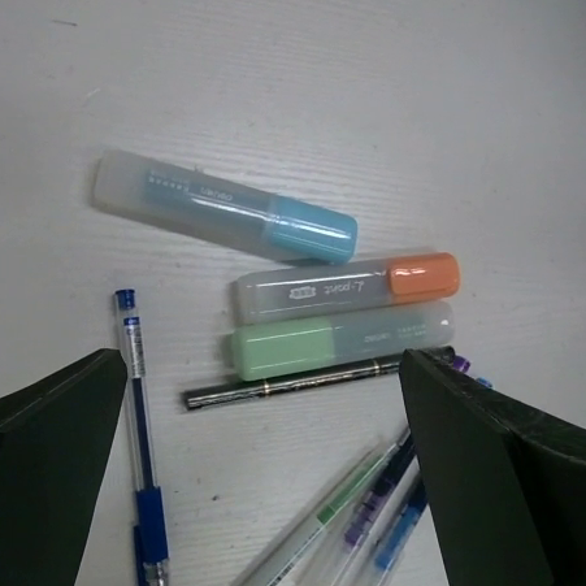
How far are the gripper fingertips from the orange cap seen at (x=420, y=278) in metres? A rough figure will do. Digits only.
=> 0.13
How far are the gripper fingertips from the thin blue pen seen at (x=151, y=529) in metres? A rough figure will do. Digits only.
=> 0.11
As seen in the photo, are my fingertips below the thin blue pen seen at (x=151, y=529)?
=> no
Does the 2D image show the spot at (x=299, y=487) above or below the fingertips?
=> below
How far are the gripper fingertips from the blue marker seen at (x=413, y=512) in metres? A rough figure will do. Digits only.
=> 0.15
